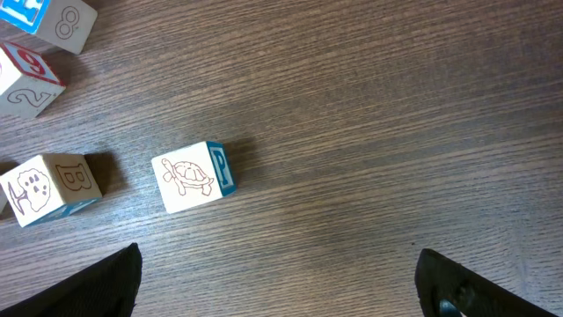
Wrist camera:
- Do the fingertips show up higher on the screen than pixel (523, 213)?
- no
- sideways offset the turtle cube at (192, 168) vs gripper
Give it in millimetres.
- 43 millimeters to the left
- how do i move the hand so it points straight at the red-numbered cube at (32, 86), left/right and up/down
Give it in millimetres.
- 142 millimeters to the left; 41 millimeters up
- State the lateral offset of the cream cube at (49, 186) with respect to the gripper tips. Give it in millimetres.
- 122 millimeters to the left
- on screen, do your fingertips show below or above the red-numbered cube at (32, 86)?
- below
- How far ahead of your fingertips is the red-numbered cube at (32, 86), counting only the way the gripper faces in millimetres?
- 92 millimeters
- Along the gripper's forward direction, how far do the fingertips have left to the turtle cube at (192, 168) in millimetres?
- 54 millimeters
